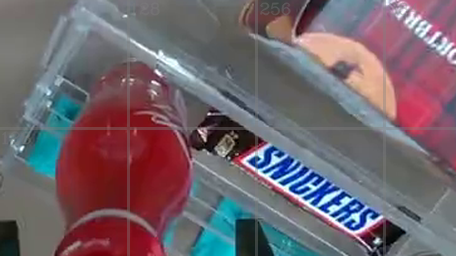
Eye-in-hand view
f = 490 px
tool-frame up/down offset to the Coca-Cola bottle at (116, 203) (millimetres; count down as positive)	-19
